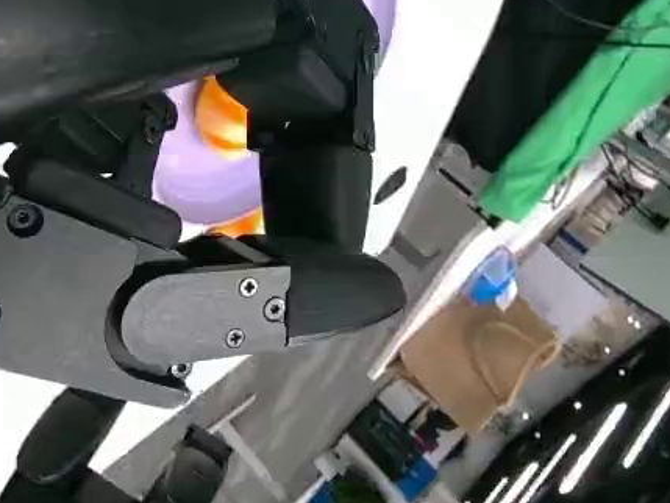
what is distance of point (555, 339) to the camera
142.8 cm
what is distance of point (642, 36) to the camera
72.0 cm
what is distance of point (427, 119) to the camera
67.4 cm
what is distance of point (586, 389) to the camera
643.2 cm
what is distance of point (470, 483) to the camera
643.2 cm
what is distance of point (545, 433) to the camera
631.3 cm
